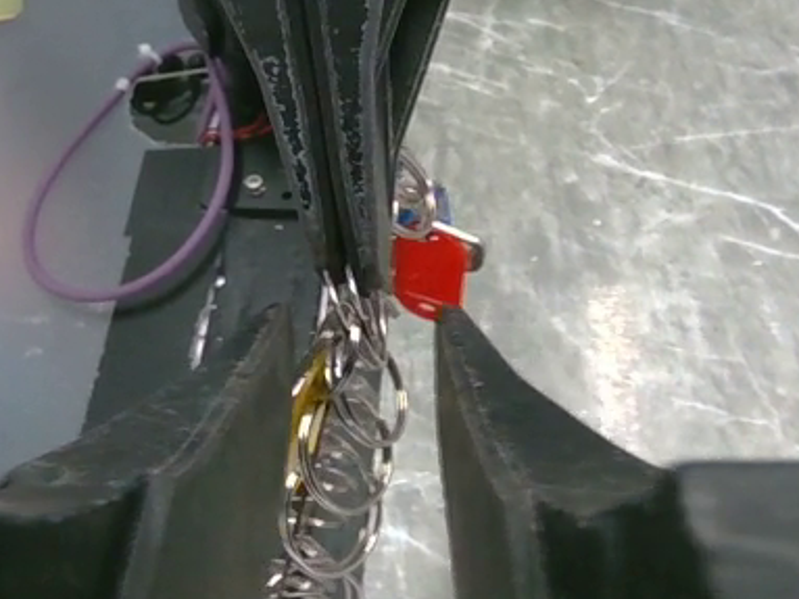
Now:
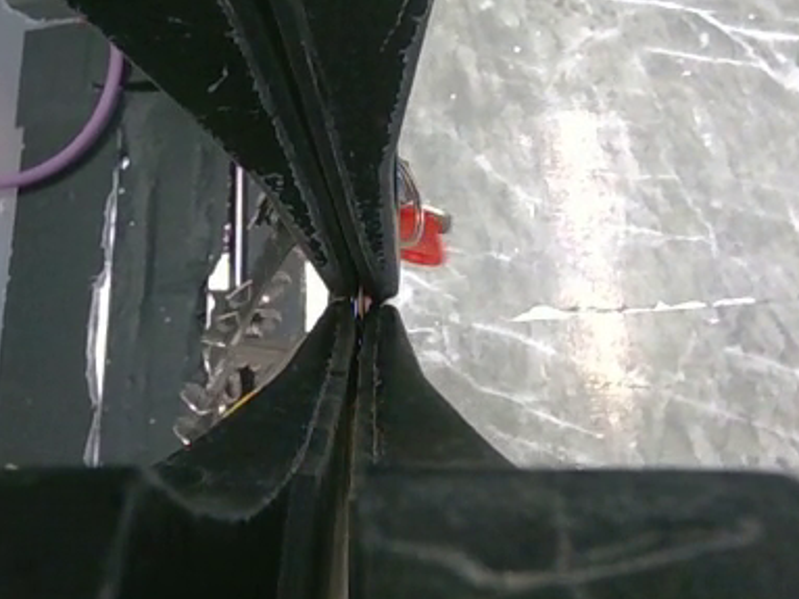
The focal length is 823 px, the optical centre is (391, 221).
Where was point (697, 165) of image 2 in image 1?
[764, 352]
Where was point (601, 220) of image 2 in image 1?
[668, 393]
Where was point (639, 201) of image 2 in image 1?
[706, 379]
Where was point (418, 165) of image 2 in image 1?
[495, 318]
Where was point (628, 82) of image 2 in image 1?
[701, 265]
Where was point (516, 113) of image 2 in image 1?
[593, 281]
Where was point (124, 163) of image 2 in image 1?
[219, 282]
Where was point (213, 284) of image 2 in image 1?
hidden
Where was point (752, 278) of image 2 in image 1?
out of view
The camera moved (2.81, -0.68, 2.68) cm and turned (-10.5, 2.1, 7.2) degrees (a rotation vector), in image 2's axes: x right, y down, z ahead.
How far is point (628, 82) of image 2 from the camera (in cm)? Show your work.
Match in image 1: (701, 265)
Lens distortion: small
Corrected for the turn = (701, 265) rotated by (10.5, -2.1, -7.2) degrees = (664, 77)
Disparity in x = 664 − 628 = 36 px
Pixels from centre = 664 − 391 = 273 px
Depth = (focal length × move right − pixels from centre × move ahead) / disparity = (823 × 2.81 − 273 × 2.68) / 36 = (2312.63 − 731.64) / 36 = 1580.99 / 36 = 43.9 cm
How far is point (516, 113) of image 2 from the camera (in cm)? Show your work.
Match in image 1: (593, 281)
Lens distortion: small
Corrected for the turn = (593, 281) rotated by (10.5, -2.1, -7.2) degrees = (559, 106)
Disparity in x = 559 − 516 = 43 px
Pixels from centre = 559 − 391 = 168 px
Depth = (focal length × move right − pixels from centre × move ahead) / disparity = (823 × 2.81 − 168 × 2.68) / 43 = (2312.63 − 450.24) / 43 = 1862.39 / 43 = 43.3 cm
